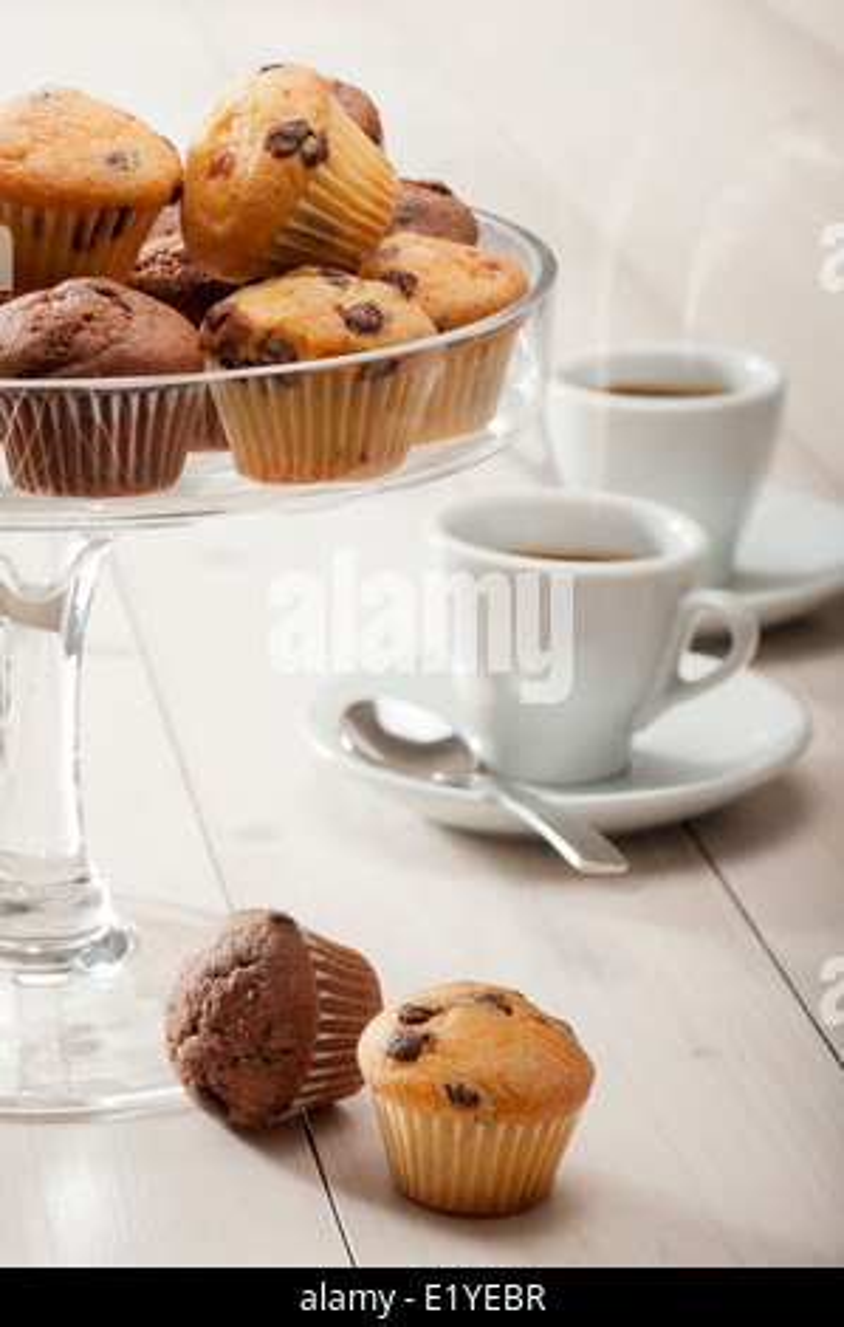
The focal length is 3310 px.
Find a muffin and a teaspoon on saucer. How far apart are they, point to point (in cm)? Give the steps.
Muffin: at (475, 1096), depth ≈ 67.0 cm
Teaspoon on saucer: at (464, 769), depth ≈ 85.4 cm
Gap across the image ≈ 6.0 cm
Depth gap = 85.4 − 67.0 = 18.4 cm
Total distance = √(gap across the image² + depth gap²) = √(6.0² + 18.4²) = 19.4 cm
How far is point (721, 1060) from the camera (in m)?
0.74
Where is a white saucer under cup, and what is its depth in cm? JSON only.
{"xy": [628, 803], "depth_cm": 82.6}
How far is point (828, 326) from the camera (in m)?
1.15
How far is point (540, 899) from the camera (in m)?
0.81
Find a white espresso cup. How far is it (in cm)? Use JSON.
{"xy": [574, 625], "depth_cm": 83.7}
